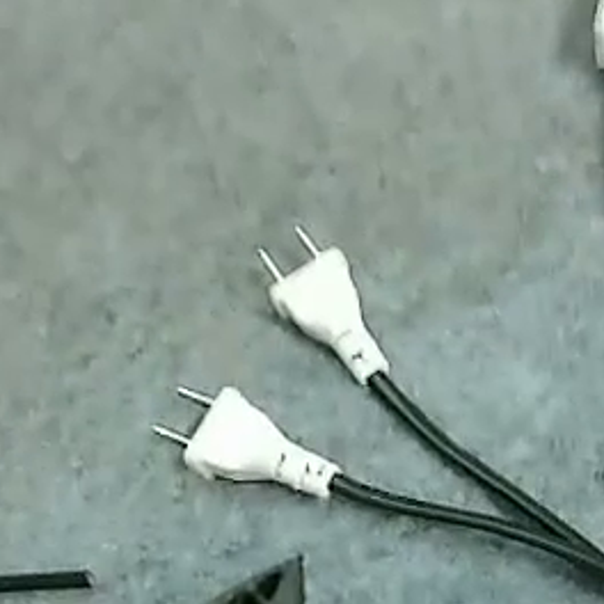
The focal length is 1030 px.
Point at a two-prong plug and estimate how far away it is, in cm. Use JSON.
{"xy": [232, 444], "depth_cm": 26.4}
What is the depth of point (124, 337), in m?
0.308
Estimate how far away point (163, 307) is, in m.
0.309
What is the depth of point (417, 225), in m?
0.300
